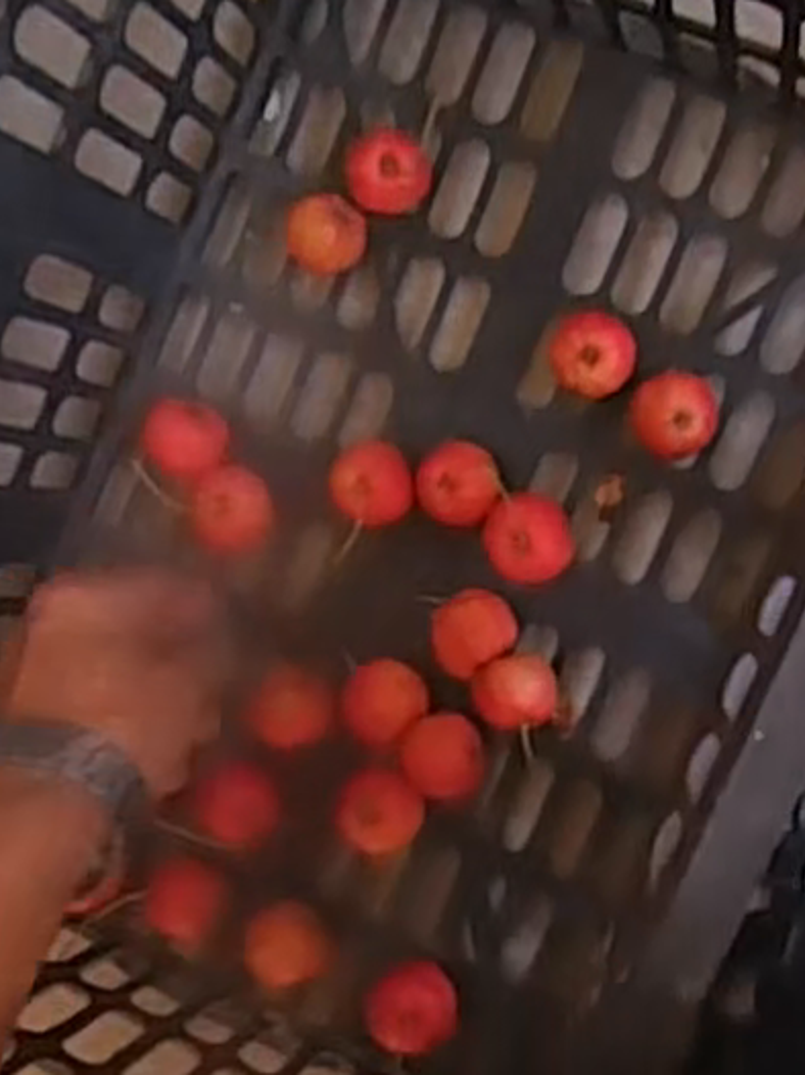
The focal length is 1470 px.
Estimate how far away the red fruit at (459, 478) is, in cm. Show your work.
Edges: (415, 484), (502, 485)
Physical size ≈ 3.6 cm
Apparent size = √((502 - 415)² + (485 - 484)²) = 87 px
Distance = focal length · physical size / apparent size = 1470 · 3.6 / 87 = 60.8 cm
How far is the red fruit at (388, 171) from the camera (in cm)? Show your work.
Edges: (388, 127), (388, 216)
Physical size ≈ 3.7 cm
Apparent size = 216 - 127 = 89 px
Distance = focal length · physical size / apparent size = 1470 · 3.7 / 89 = 61.1 cm
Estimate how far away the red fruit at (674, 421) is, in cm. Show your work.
Edges: (674, 369), (674, 462)
Physical size ≈ 3.7 cm
Apparent size = 462 - 369 = 93 px
Distance = focal length · physical size / apparent size = 1470 · 3.7 / 93 = 58.5 cm
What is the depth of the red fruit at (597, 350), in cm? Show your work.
Edges: (593, 309), (593, 401)
Physical size ≈ 3.7 cm
Apparent size = 401 - 309 = 92 px
Distance = focal length · physical size / apparent size = 1470 · 3.7 / 92 = 59.1 cm
